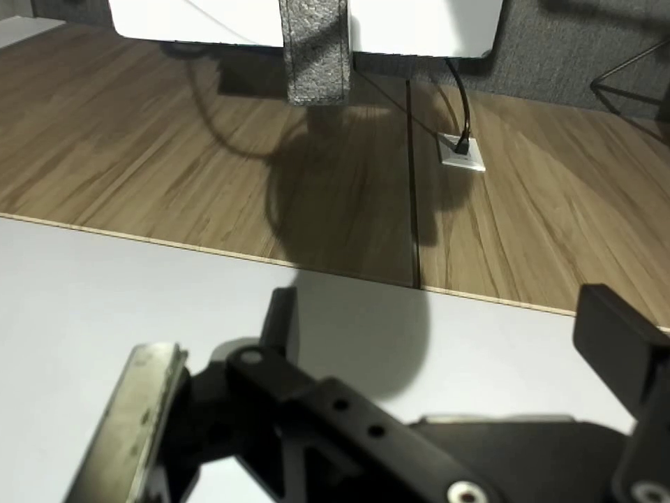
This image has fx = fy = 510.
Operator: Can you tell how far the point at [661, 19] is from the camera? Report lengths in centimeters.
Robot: I'd say 114.2 centimeters.
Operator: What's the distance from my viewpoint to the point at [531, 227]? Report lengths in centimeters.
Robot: I'd say 76.0 centimeters.
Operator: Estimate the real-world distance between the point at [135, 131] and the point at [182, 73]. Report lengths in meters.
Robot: About 0.330 meters apart.
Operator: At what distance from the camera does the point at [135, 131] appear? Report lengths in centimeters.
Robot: It's roughly 88.8 centimeters from the lens.
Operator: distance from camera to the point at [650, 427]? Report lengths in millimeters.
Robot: About 85 millimeters.
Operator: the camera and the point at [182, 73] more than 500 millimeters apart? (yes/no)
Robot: Yes.
